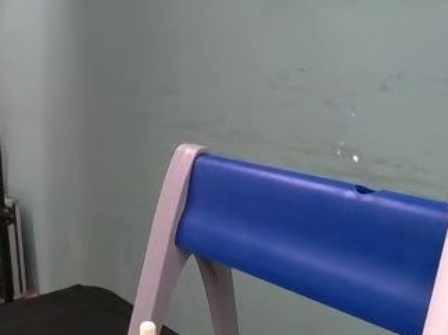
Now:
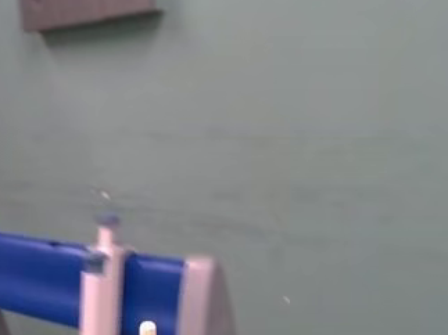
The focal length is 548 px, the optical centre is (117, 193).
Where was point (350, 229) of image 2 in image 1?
out of view
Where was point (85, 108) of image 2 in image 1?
[347, 43]
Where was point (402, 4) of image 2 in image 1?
out of view
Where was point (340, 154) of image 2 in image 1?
out of view
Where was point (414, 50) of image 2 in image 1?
out of view
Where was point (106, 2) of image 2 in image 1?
out of view
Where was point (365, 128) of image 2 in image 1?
out of view
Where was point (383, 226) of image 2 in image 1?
out of view
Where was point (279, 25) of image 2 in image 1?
out of view
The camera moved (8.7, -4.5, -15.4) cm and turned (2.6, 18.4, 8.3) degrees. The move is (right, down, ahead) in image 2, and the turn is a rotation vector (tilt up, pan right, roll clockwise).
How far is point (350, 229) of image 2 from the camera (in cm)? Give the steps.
In image 1: out of view, so can't triangulate
Estimated depth ≈ 72.7 cm
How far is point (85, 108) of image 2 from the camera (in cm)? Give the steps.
In image 1: (347, 43)
Lens distortion: small
Corrected for the turn = (347, 43) rotated by (-2.6, -18.4, -8.3) degrees = (138, 62)
Disparity in x = 138 − 85 = 53 px
Pixels from centre = 138 − 117 = 21 px
Depth = (focal length × move right − pixels from centre × move ahead) ÷ disparity = (548 × 8.7 − 21 × (-15.4)) ÷ 53 = (4767.6 − (-323.4)) ÷ 53 = 5091 ÷ 53 = 96.1 cm
